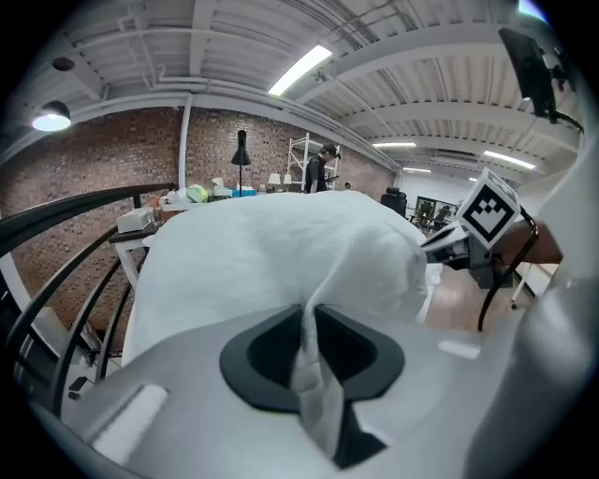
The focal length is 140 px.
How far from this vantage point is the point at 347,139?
375.7 centimetres

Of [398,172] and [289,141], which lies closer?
[289,141]

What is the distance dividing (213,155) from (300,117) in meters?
2.15

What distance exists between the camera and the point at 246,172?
8.507 ft

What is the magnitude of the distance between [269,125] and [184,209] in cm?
295.1

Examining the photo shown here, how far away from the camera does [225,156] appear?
225.8cm

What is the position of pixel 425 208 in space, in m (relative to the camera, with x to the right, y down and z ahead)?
(4.788, -1.124, 4.518)

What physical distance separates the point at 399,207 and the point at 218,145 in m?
4.01

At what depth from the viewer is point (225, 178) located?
2.39m

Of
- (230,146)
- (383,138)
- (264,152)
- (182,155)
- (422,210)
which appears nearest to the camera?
(182,155)

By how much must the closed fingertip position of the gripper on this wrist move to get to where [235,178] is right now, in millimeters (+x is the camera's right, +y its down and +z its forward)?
(-1338, -1199, 2395)

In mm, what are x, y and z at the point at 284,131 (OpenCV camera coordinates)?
(-413, -2351, 2726)

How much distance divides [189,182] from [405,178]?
7.31 m

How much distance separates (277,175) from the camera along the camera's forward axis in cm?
225.3

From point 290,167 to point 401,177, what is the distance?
5.20m

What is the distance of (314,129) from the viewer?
3.06 m

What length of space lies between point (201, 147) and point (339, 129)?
3264mm

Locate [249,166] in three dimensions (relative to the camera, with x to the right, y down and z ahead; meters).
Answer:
(-1.088, -1.406, 2.589)

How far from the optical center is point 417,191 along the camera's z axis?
4875 millimetres

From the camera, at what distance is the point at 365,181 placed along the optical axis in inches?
194.41

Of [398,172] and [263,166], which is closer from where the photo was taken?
[263,166]

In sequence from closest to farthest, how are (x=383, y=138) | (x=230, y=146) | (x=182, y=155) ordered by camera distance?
(x=182, y=155), (x=230, y=146), (x=383, y=138)

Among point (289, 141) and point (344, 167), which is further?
point (344, 167)

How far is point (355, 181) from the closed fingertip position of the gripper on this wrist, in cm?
520.6

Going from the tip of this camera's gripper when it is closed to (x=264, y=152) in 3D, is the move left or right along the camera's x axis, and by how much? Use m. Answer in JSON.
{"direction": "left", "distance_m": 0.823}

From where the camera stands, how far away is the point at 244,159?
31.37 inches
